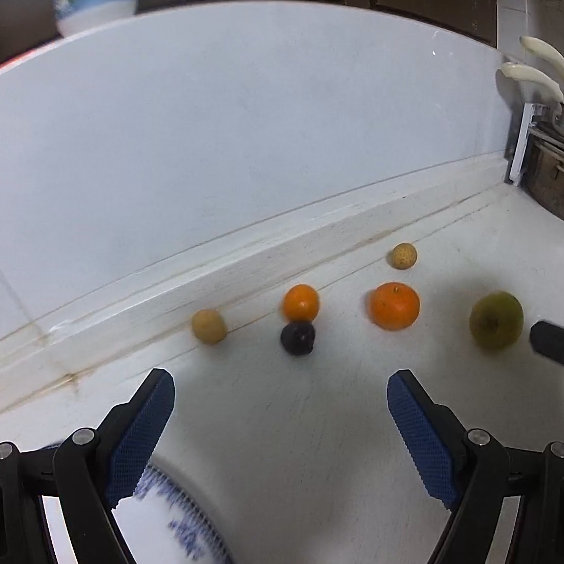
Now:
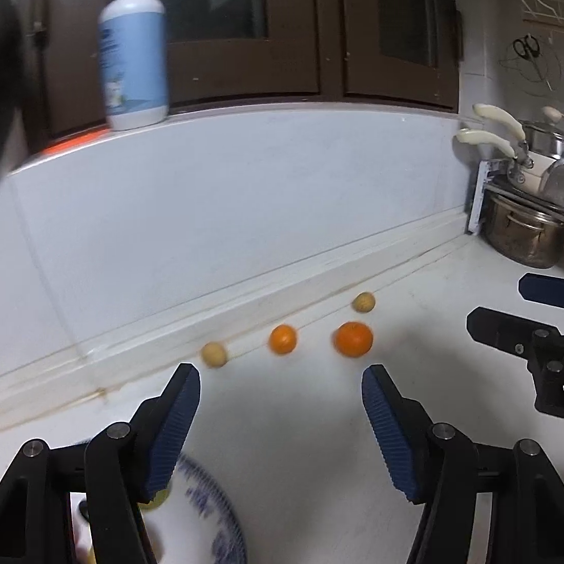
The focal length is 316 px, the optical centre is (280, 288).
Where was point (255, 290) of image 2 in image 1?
[263, 238]
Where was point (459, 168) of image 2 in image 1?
[500, 108]
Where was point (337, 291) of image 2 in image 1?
[368, 240]
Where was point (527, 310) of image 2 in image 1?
out of view
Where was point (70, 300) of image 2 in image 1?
[18, 267]
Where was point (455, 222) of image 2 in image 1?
[495, 168]
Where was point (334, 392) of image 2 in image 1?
[369, 379]
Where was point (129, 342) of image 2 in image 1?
[98, 315]
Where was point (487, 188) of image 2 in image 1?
[532, 133]
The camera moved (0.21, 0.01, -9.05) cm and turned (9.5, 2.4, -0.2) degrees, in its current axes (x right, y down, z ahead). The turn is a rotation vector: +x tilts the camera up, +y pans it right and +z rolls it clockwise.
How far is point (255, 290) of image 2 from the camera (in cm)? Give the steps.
Match in image 1: (263, 238)
Lens distortion: small
Corrected for the turn = (263, 238) rotated by (-9.5, -2.4, 0.2) degrees = (250, 291)
Shift in x = 250 - 255 = -5 px, too small to triangulate
Depth by eye ≈ 37.1 cm
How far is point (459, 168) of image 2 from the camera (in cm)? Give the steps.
Match in image 1: (500, 108)
Lens distortion: too large to triangulate
Depth by eye ≈ 50.7 cm
